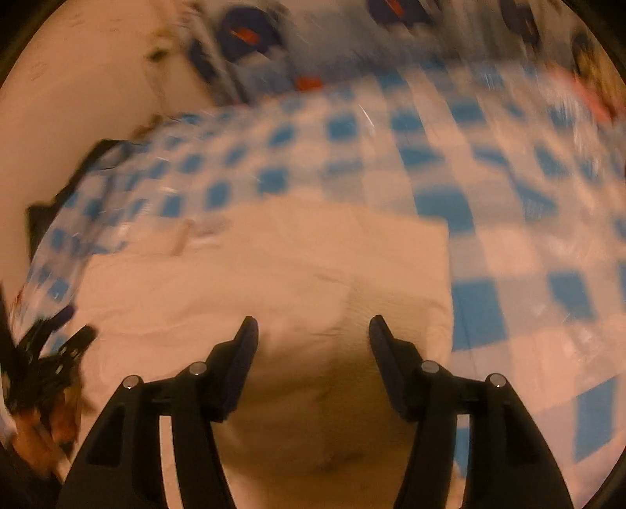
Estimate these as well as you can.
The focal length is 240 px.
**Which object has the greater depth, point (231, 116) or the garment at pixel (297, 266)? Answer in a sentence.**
Of point (231, 116) and the garment at pixel (297, 266), the one farther from the camera is point (231, 116).

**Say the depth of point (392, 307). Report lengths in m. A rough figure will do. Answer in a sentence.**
From the viewpoint of this photo, point (392, 307) is 0.13 meters away.

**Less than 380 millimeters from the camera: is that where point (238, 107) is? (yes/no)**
no

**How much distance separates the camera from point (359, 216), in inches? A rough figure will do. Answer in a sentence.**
The estimated depth of point (359, 216) from the camera is 8 inches.

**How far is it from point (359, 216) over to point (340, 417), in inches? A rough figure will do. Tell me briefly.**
Between point (359, 216) and point (340, 417), the distance is 6 inches.

